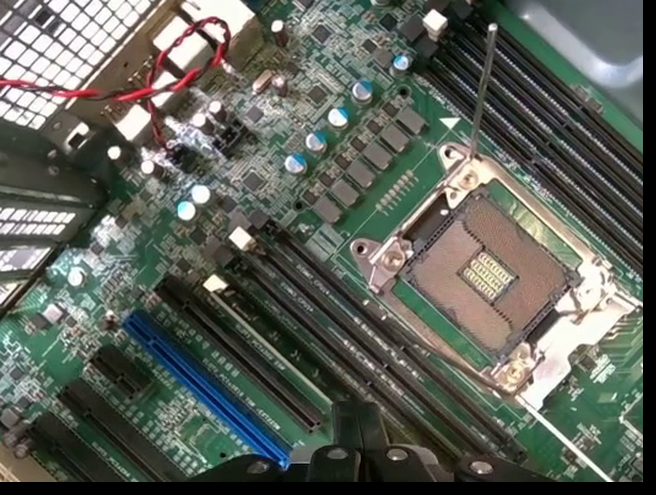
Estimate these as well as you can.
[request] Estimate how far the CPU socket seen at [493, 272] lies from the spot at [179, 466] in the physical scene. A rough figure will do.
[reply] 16 cm.
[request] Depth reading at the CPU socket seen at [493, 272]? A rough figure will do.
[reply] 21 cm.
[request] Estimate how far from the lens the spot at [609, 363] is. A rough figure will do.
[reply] 21 cm.
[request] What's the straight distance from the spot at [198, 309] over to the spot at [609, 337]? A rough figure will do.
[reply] 18 cm.
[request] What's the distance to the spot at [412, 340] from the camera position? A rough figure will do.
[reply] 21 cm.
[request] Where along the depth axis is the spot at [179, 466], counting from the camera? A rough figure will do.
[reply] 21 cm.
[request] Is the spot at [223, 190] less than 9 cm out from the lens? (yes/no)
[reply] No.
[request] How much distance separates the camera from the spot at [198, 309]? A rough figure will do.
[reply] 20 cm.
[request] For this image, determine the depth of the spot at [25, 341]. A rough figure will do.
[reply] 21 cm.
